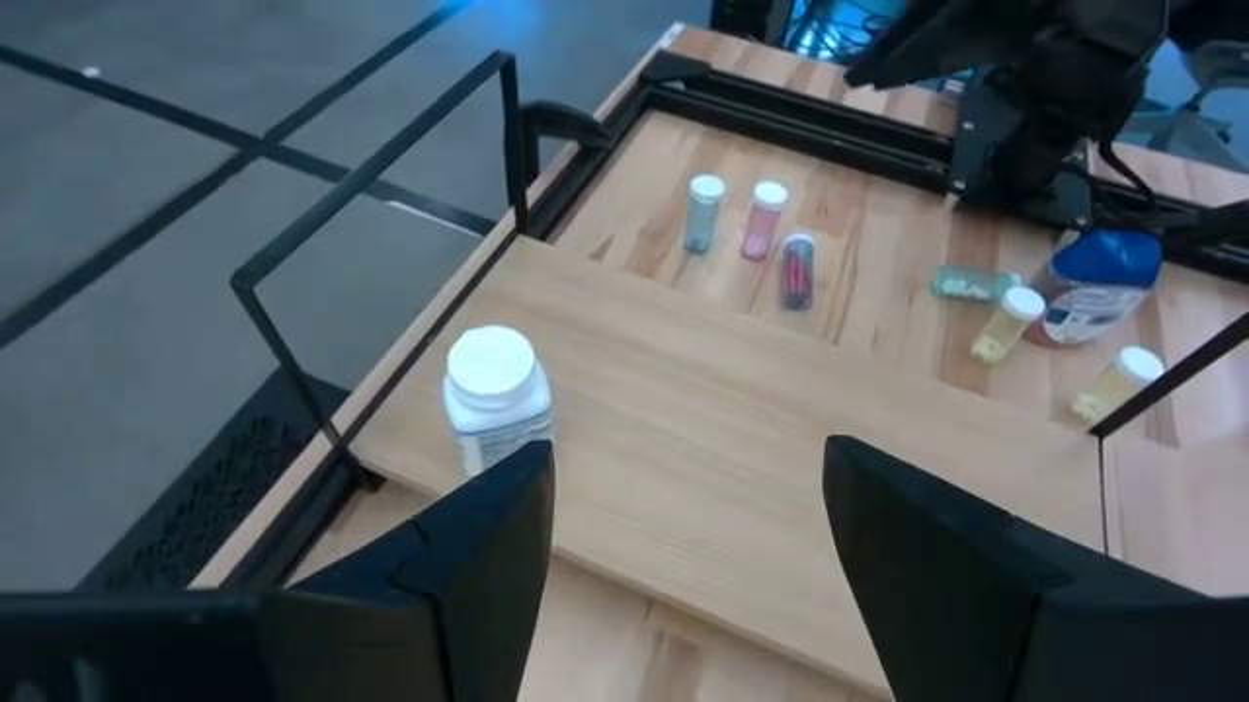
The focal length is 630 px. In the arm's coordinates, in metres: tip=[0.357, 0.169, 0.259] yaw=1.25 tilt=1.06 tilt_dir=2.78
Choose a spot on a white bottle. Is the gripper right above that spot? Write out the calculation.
White bottle: at (490, 398)
Going straight down, the gripper lands: below the image
Gap right in the image ≈ -0.064 m
Gap up in the image ≈ 0.110 m
Image right, in the arm's axes = (cos(yaw), sin(yaw)) = (cos(1.25), sin(1.25)) = (0.315, 0.949)
Image up, in the arm's axes = (-sin(yaw), cos(yaw)) = (-0.949, 0.315)
Move = gap right × image right + gap up × image up = -0.064 × (0.315, 0.949) + 0.110 × (-0.949, 0.315) = (-0.125, -0.026) m
New position = tip + move = (0.357, 0.169) + (-0.125, -0.026) = (0.232, 0.143) m
Length of the move = √((-0.125)² + (-0.026)²) = 0.128 m
Lined up (within 0.02 m)? 0.128 ≥ 0.02, so no
